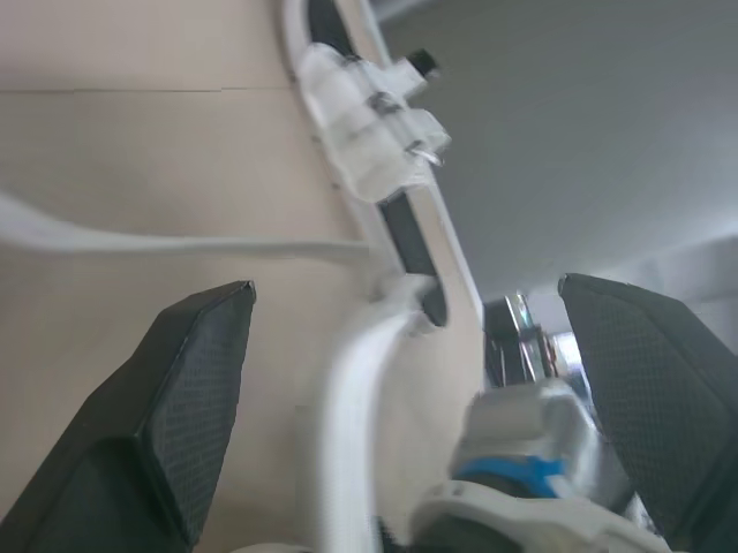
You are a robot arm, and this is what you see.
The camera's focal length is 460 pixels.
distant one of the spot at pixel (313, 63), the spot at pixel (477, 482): the spot at pixel (313, 63)
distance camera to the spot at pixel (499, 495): 15 centimetres
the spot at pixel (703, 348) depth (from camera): 6 centimetres
